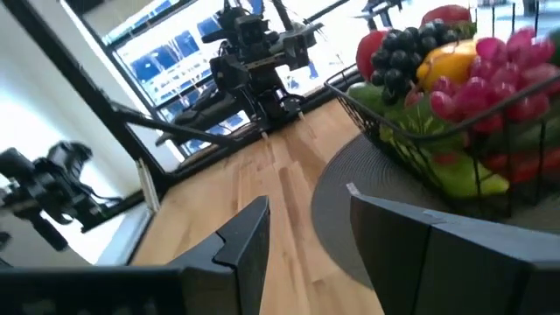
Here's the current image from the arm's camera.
TCP centering move for the basket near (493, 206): 18 centimeters right; 8 centimeters down
tool tip to the basket along axis: 13 centimeters
